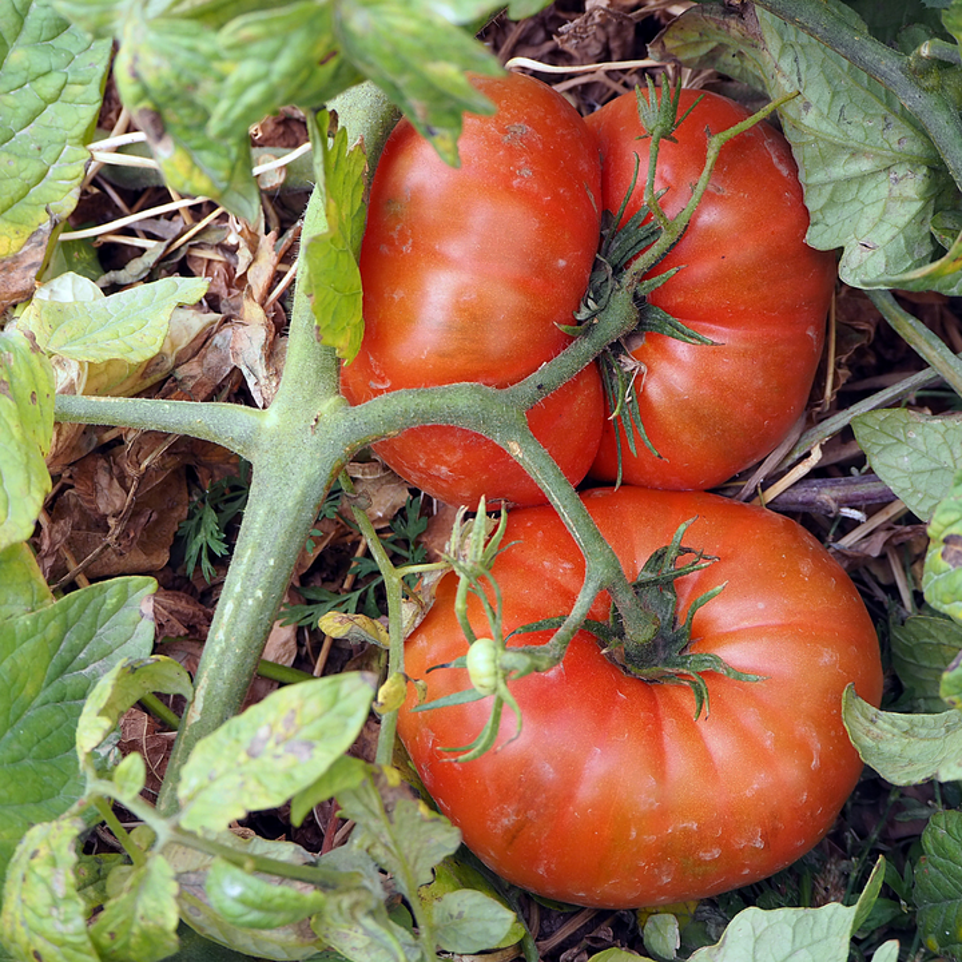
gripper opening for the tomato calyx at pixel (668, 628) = 4 cm
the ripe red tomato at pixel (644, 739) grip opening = 11 cm
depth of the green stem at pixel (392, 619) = 31 cm
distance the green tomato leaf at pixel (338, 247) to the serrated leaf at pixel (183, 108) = 5 cm
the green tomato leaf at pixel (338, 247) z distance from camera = 28 cm
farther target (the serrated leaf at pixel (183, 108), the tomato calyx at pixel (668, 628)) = the tomato calyx
